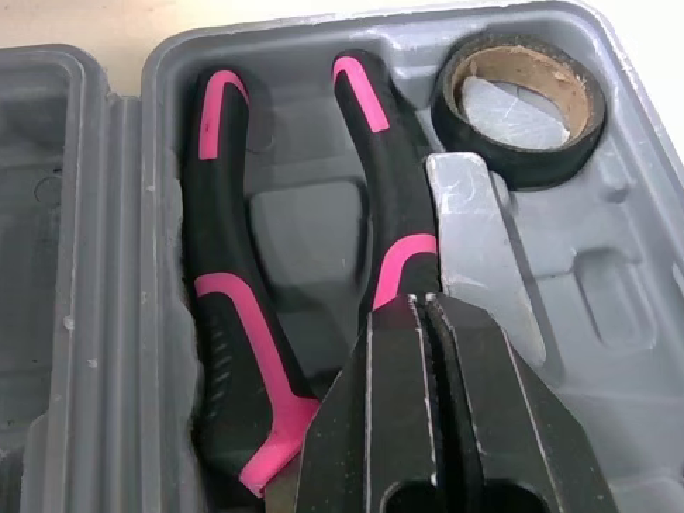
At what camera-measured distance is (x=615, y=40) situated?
13.7 cm

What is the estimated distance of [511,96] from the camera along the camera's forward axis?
0.140m

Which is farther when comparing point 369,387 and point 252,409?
point 252,409

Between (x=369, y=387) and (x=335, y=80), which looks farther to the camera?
(x=335, y=80)

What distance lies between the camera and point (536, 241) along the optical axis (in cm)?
12.3

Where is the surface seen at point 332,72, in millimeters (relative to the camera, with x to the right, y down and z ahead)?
(-2, -45, 137)

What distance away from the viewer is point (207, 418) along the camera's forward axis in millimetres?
94

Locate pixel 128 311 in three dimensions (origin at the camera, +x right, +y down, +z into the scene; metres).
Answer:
(-0.038, 0.010, 0.100)

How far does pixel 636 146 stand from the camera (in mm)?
125

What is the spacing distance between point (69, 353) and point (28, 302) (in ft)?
0.106

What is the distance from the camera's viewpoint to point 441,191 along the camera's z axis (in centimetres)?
11.9

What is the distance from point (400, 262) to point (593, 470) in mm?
57

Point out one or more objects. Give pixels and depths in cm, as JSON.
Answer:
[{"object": "tape roll", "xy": [515, 166], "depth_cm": 12.6}, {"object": "pliers", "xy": [234, 352], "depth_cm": 9.9}]

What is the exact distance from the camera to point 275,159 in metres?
0.134

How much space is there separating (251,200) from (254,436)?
0.055 m

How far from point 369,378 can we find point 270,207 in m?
0.066

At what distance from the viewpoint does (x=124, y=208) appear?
11.0cm

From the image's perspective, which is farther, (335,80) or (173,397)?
(335,80)
